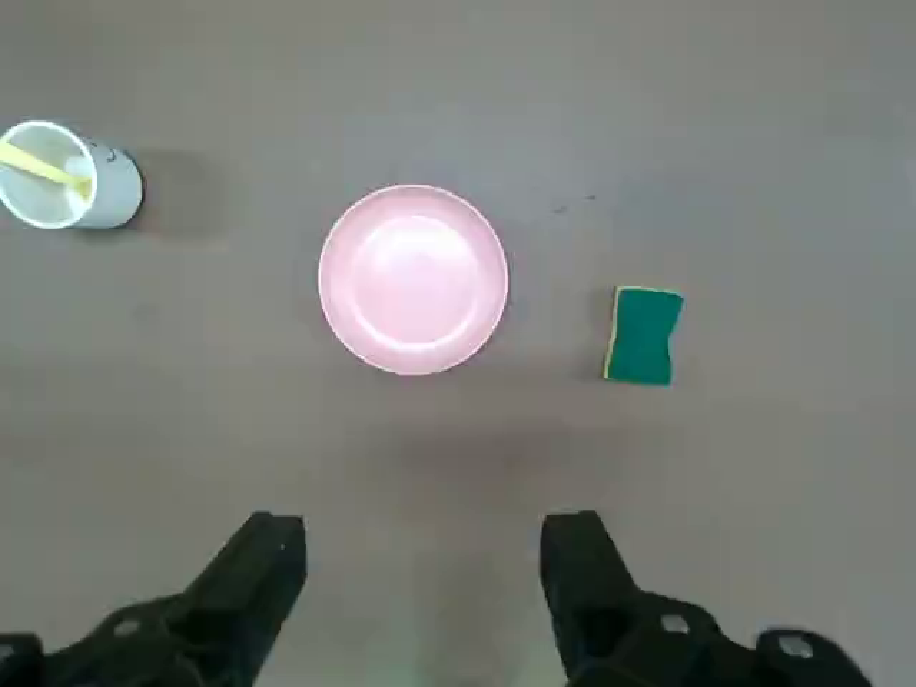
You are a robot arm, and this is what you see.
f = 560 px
Question: Would the sponge make it through a 4 cm-wide passage?
A) Yes B) No
Answer: B

Question: What is the real-world size of the sponge at its longest?
A) 10 cm B) 20 cm
Answer: A

Question: 10 cm wide hole, the pink plate pass or not
A) Yes B) No
Answer: B

